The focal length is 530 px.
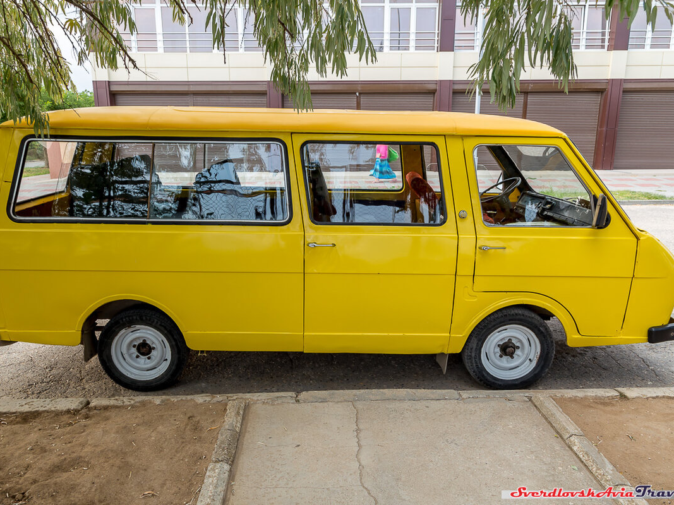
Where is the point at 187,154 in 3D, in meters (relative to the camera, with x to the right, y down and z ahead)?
(-1.10, -0.72, 3.89)

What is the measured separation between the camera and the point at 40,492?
2.94m

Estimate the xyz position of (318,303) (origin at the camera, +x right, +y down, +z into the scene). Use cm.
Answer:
(-14, 39, 399)

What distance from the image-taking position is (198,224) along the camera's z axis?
388cm

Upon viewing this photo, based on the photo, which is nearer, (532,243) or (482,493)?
(482,493)

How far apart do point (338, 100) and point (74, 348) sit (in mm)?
17123

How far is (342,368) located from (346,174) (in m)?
1.77

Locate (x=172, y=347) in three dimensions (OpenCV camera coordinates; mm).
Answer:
(-1284, 743, 4129)

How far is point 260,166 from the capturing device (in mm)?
3930

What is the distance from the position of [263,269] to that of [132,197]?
111 cm

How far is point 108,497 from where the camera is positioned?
2.92m

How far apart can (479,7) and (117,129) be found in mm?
2649

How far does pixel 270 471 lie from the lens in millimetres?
3126

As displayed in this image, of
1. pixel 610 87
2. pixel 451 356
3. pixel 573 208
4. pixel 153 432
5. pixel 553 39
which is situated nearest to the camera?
pixel 553 39

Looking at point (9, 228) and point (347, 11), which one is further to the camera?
point (9, 228)

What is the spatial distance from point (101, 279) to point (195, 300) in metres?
0.70

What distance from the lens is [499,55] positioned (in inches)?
116

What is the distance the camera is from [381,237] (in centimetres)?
388

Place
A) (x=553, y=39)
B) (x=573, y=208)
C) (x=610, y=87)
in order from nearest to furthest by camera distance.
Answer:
(x=553, y=39) → (x=573, y=208) → (x=610, y=87)

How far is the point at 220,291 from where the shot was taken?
3955 millimetres

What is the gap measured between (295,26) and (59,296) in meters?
2.60

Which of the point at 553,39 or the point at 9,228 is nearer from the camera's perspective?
the point at 553,39

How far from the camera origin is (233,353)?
5.06m
